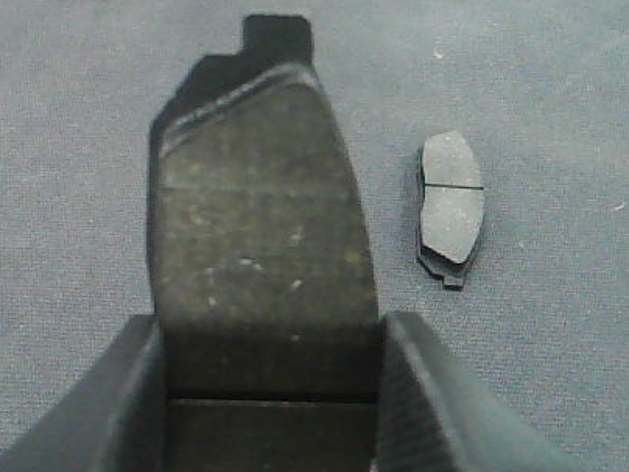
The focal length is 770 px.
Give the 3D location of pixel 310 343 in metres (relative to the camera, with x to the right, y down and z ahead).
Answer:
(-0.001, 0.016, 0.118)

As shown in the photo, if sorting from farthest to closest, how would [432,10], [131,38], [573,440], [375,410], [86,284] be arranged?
1. [432,10]
2. [131,38]
3. [86,284]
4. [573,440]
5. [375,410]

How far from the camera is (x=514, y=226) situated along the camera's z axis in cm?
42.8

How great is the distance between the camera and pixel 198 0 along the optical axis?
56.5 cm

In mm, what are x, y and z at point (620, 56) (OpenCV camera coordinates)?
(209, -123, 534)

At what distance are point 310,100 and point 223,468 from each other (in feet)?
0.189

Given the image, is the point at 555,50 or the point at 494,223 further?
the point at 555,50

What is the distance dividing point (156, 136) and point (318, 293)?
0.034 m

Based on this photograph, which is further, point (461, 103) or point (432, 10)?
point (432, 10)

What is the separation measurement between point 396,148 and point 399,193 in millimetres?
38

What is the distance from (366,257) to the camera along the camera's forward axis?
11.8 centimetres

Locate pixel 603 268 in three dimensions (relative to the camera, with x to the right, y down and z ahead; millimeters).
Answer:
(149, 16, 413)

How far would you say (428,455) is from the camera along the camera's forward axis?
0.094 m

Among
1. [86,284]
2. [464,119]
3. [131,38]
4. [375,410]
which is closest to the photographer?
[375,410]

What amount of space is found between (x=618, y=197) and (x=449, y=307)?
0.428 ft

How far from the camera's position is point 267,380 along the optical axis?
11.8cm

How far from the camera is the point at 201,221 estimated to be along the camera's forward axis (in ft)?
0.378

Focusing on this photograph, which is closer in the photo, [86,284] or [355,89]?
[86,284]

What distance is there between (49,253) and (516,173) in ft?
0.874

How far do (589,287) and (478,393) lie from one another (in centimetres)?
32.9

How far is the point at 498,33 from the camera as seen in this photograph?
54.8 cm

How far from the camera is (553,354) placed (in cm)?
37.9

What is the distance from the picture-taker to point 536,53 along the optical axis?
1.750ft
